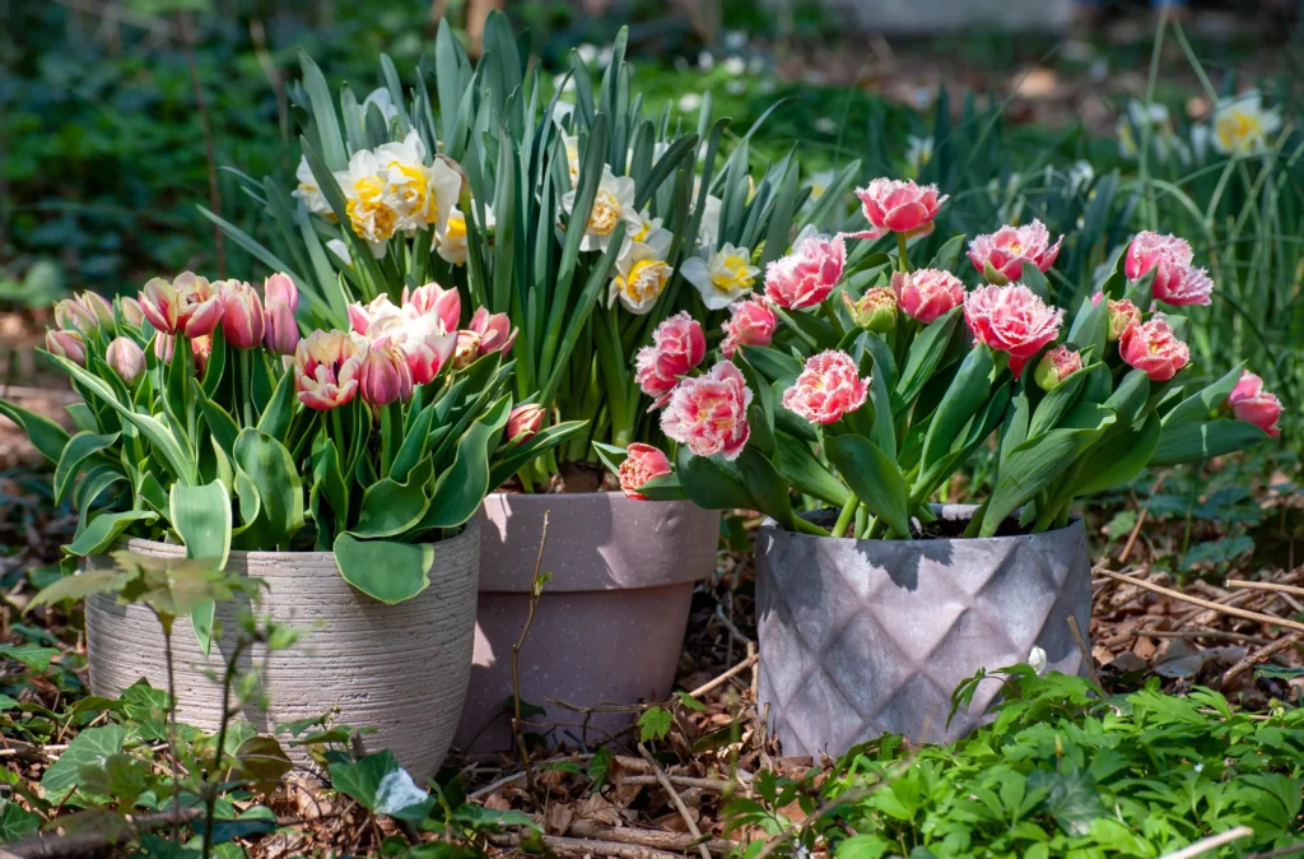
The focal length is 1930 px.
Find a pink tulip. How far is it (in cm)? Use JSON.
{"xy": [899, 208], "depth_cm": 126.3}
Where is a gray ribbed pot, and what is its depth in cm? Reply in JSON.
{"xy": [325, 658], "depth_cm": 122.5}
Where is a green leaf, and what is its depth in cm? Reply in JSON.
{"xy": [383, 567], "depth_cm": 120.3}
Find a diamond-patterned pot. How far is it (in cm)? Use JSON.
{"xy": [906, 628], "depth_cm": 122.4}
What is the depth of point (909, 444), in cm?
124.5
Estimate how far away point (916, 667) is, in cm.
122.5
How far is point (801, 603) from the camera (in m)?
1.264
